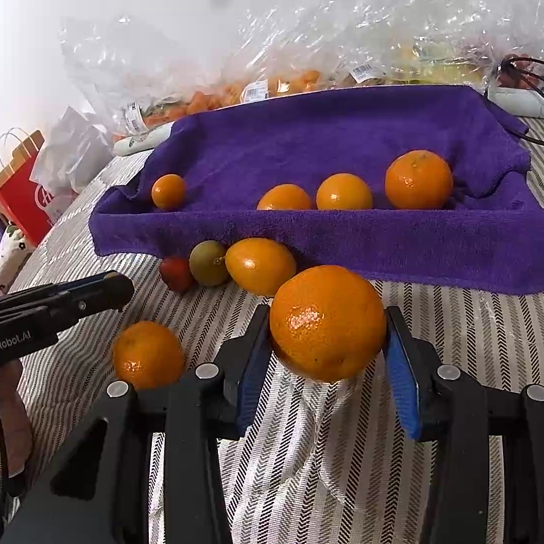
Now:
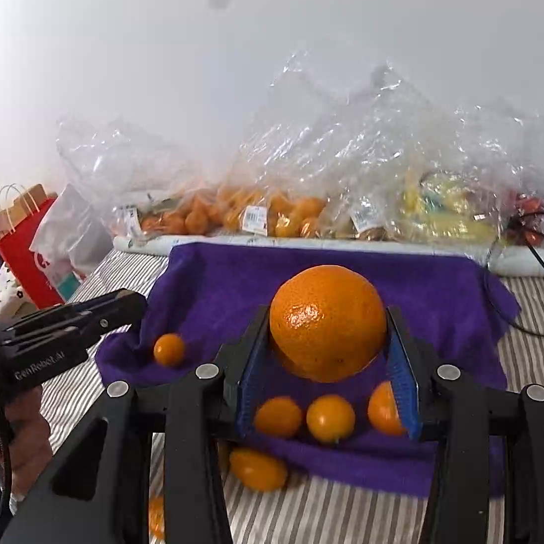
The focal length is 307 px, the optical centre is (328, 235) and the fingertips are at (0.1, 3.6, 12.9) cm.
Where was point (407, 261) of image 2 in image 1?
[409, 92]
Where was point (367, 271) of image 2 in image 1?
[370, 107]
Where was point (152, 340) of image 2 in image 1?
[150, 185]
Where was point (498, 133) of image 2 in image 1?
out of view
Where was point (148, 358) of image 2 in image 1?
[146, 205]
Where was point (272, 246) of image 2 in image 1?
[274, 98]
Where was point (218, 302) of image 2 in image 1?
[218, 157]
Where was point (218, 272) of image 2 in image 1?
[218, 133]
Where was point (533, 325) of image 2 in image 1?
[543, 137]
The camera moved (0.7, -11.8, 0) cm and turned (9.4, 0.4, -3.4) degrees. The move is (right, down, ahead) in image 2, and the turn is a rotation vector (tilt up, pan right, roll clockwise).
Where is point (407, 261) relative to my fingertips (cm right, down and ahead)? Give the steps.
Same point in image 1: (409, 92)
Lens distortion: too large to triangulate
Estimated depth ≈ 30.1 cm
Right of the camera ≈ 8.0 cm
Down from the camera ≈ 2.6 cm
From the fingertips = (right, down, depth) − fingertips = (8.0, 2.6, 30.1) − (0.1, 3.6, 12.9) = (7.9, -1.0, 17.2) cm
Is that point where the fingertips would close? no
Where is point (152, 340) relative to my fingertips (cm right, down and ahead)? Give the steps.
Same point in image 1: (150, 185)
Lens distortion: too large to triangulate
Estimated depth ≈ 26.8 cm
Right of the camera ≈ -18.3 cm
Down from the camera ≈ 10.9 cm
From the fingertips = (right, down, depth) − fingertips = (-18.3, 10.9, 26.8) − (0.1, 3.6, 12.9) = (-18.4, 7.3, 13.9) cm
Is that point where the fingertips would close? no
